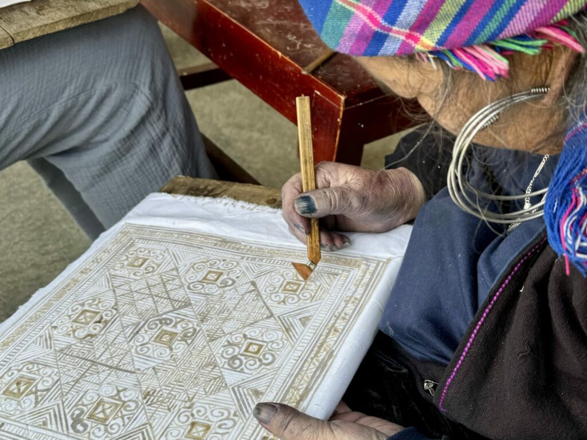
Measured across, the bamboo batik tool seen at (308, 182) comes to 0.01m.
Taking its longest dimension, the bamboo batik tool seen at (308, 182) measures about 0.16m.
